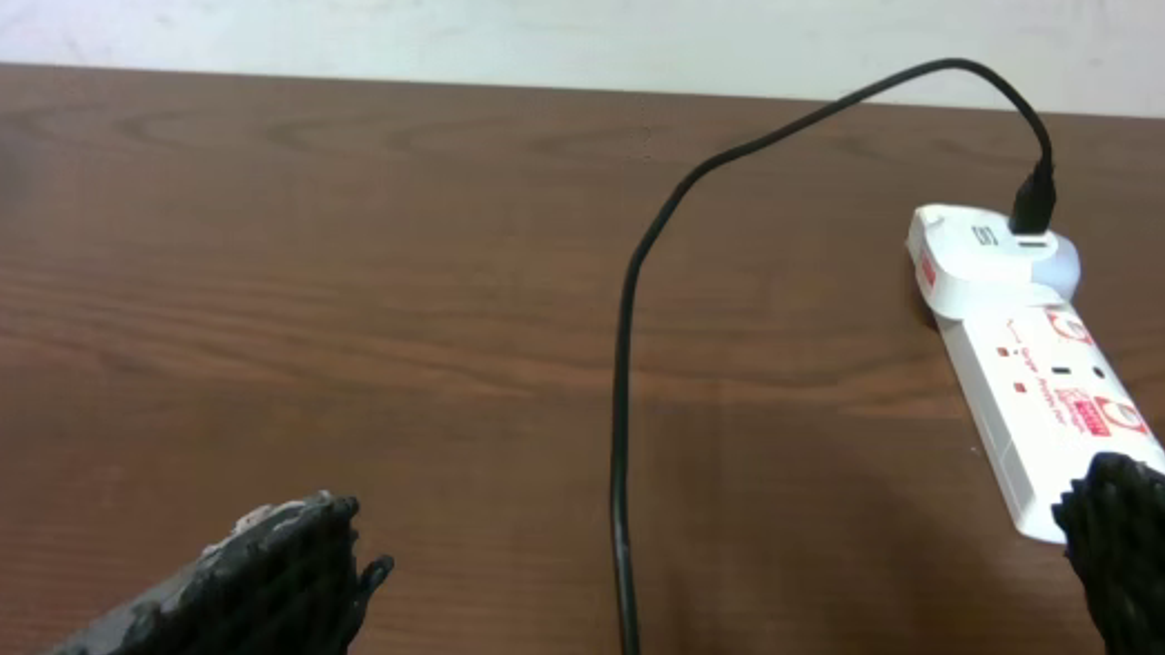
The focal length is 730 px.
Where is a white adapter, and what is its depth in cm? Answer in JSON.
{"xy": [1048, 399], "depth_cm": 28.4}
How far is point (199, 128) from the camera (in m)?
0.526
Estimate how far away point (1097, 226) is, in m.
0.449
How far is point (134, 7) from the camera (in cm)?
57.8
